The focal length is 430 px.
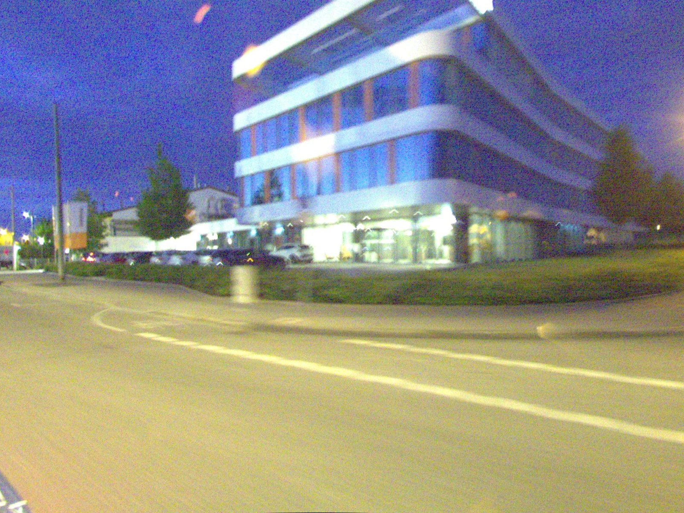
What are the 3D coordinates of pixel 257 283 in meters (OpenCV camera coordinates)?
(-2.66, 0.83, 13.33)

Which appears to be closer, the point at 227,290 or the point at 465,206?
the point at 227,290

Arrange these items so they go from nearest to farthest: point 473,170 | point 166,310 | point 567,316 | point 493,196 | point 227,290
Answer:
point 567,316, point 166,310, point 227,290, point 473,170, point 493,196

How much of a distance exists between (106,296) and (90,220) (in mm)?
31435

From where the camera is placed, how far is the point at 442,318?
9276 millimetres

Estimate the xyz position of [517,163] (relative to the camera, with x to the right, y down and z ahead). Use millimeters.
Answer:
(11922, -6205, 29729)

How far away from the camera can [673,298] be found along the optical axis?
10749 millimetres

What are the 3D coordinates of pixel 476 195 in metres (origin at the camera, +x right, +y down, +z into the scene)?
(7.19, -3.20, 23.36)

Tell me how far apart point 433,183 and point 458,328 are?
1378cm

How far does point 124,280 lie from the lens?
2435 cm

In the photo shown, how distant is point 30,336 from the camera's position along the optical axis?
903 cm

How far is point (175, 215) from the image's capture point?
29.6 m

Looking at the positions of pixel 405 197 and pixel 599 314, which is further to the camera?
pixel 405 197

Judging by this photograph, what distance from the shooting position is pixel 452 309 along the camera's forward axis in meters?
10.1

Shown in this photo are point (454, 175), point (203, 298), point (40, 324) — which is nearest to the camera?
point (40, 324)

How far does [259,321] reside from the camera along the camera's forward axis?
1007 centimetres

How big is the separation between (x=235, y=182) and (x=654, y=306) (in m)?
28.0

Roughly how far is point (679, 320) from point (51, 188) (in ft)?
101

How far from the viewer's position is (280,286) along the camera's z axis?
13.7 meters

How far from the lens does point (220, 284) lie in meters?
17.2

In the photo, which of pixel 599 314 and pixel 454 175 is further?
pixel 454 175

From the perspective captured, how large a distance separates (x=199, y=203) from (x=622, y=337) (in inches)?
2862

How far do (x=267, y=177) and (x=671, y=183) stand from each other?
1614 inches
